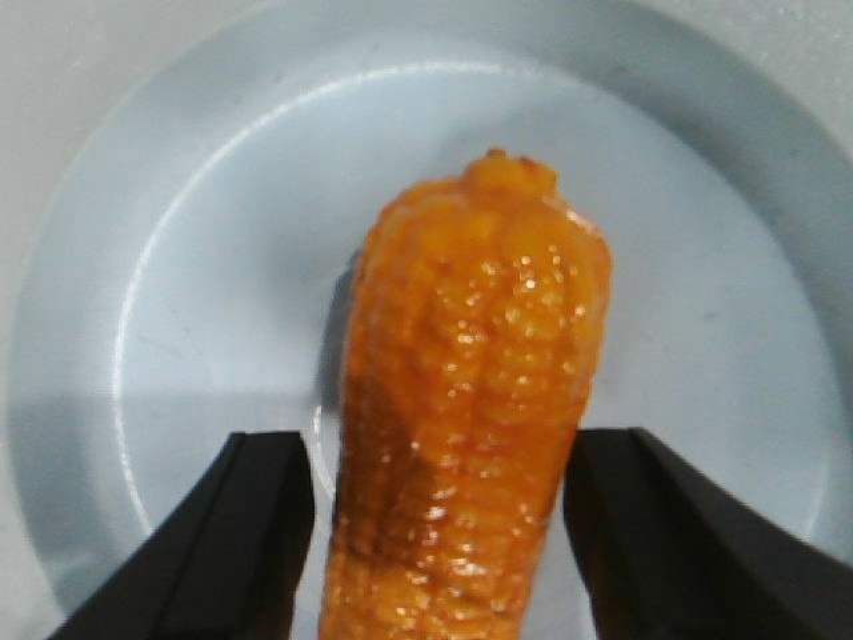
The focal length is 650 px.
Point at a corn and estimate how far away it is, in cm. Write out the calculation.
Position in the image: (475, 330)
Opposite edges: (344, 388), (582, 412)
Size in the image = √((582 − 344)² + (412 − 388)²) = 239 px
Real size ≈ 3.8 cm
Distance from the camera = focal length × real size ÷ size in the image = 650 × 3.8 ÷ 239 = 10.3 cm
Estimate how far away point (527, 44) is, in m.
0.127
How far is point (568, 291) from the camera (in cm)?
9.6
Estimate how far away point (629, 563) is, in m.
0.083
